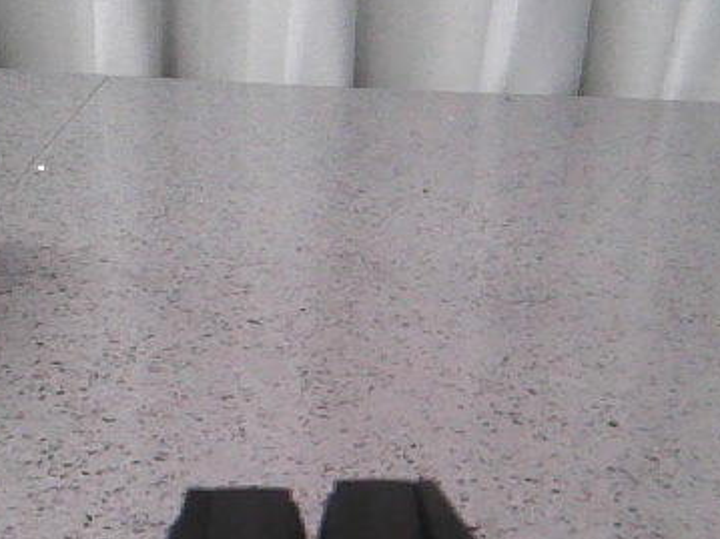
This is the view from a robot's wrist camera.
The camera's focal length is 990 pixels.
**Compute the depth of the spot at column 644, row 19 in camera coordinates.**
68.8 centimetres.

**I'd like the distance from the camera to the spot at column 478, row 433.**
29.7 centimetres.

**From the spot at column 600, row 361, how far is the spot at column 255, row 77?**
41.7 centimetres.

**Range to the spot at column 255, row 77?**
69.4 centimetres.

**Range to the spot at column 281, row 19?**
68.2 centimetres.

